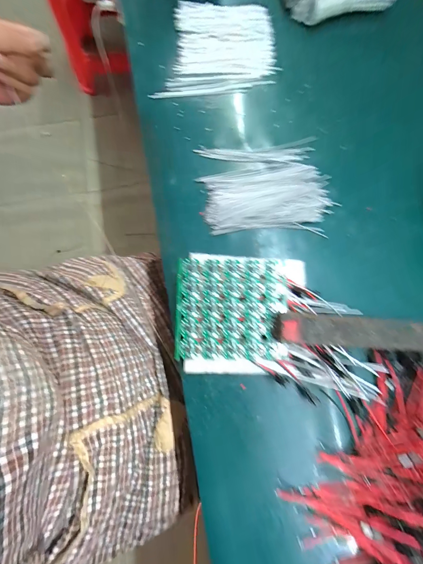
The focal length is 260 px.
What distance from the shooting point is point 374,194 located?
1.150 ft

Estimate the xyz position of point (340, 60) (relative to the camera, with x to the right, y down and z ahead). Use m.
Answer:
(0.234, -0.399, 0.448)

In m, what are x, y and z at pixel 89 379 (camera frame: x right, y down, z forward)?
(-0.131, 0.106, 0.294)

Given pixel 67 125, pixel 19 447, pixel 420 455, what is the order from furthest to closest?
pixel 67 125 → pixel 420 455 → pixel 19 447

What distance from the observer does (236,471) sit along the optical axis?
10.48 inches

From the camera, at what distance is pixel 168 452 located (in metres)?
0.34

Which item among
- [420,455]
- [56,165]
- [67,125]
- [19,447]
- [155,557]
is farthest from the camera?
[56,165]

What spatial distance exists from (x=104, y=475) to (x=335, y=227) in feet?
1.29

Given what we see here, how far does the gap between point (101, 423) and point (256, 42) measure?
22.67 inches

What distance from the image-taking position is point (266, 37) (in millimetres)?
402

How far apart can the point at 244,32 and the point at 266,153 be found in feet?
0.74

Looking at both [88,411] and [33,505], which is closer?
[33,505]

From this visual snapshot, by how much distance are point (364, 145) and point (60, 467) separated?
1.739 ft

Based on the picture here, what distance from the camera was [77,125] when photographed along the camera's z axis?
4.062 feet

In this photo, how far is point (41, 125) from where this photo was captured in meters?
1.21

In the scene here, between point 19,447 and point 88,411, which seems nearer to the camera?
point 19,447

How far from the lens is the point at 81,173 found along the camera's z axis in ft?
4.50

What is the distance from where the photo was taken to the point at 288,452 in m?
0.27

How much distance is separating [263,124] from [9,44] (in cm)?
30.8

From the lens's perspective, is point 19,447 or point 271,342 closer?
point 19,447

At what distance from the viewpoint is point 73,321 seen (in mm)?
313

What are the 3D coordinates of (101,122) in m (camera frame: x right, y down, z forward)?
(-0.502, -0.736, 1.229)

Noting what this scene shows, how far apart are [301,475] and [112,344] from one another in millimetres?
257
